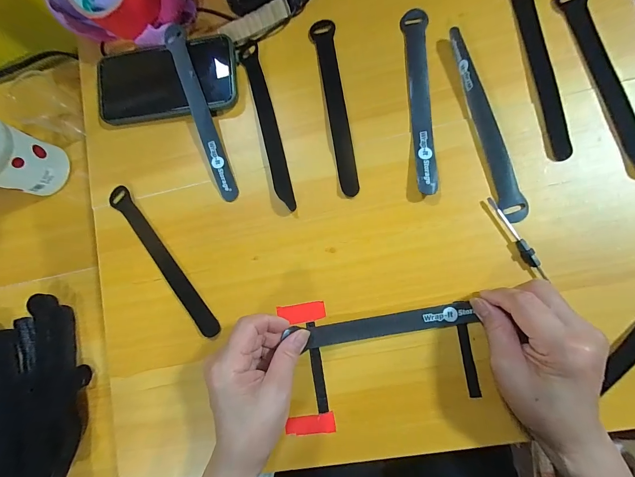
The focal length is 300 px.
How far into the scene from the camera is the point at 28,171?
1.182 ft

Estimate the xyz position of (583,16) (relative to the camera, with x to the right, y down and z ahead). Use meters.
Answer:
(0.257, -0.214, 0.286)

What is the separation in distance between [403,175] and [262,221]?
5.93 inches

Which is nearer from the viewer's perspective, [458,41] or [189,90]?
[458,41]

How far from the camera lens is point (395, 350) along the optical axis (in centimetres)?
28.0

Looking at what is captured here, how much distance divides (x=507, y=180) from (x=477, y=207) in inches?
1.42

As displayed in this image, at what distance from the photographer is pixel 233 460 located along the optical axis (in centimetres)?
22.6

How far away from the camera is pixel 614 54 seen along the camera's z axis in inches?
10.99

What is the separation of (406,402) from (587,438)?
126 mm

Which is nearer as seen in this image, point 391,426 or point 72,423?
point 391,426

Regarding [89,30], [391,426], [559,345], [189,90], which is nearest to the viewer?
[559,345]

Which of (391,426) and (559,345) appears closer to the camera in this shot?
(559,345)

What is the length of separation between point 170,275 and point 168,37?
0.26 metres

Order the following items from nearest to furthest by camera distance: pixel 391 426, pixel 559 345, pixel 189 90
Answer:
pixel 559 345 → pixel 391 426 → pixel 189 90

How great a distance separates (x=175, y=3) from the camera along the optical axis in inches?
13.21

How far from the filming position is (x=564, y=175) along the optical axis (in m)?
0.28

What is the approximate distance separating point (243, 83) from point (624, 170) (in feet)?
1.26

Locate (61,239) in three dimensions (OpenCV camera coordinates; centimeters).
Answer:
(-35.7, 0.1, 41.3)

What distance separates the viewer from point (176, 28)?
33.5 centimetres

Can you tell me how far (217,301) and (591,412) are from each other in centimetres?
31.6

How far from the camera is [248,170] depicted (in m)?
0.32

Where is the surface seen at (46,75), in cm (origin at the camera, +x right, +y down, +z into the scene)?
(-33.8, -20.3, 37.0)

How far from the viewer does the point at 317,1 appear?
32.6 centimetres
